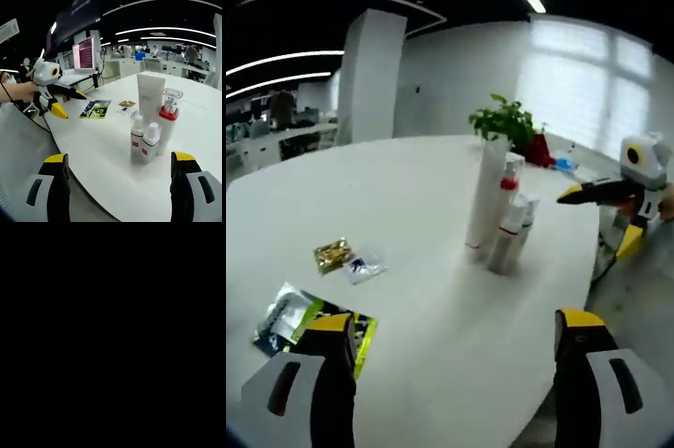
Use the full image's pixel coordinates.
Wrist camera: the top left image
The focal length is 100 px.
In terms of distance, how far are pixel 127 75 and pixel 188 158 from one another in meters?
3.12

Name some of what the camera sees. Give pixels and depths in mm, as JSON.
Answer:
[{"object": "tube", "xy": [151, 99], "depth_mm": 182}]

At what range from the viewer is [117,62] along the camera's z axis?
357.4 cm

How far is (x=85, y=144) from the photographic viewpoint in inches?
11.49

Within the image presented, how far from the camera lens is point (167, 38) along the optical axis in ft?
12.44

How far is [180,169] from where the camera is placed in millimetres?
58

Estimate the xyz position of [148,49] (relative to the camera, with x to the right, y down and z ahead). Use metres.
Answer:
(2.139, -3.645, 4.642)

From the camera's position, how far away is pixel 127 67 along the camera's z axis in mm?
2765

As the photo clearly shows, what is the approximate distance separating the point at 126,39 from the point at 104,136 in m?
6.06

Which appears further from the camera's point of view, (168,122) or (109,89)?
(109,89)

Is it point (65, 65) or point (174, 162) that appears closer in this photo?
point (174, 162)

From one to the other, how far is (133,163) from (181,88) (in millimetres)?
664

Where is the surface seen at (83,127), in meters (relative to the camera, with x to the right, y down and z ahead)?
(-0.107, 0.061, 0.367)

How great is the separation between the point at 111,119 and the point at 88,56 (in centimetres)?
45.7

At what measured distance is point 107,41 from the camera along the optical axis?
14.797 feet

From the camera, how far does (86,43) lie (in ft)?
1.75

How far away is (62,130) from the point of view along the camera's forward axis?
36.2 centimetres

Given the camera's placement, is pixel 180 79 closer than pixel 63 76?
No
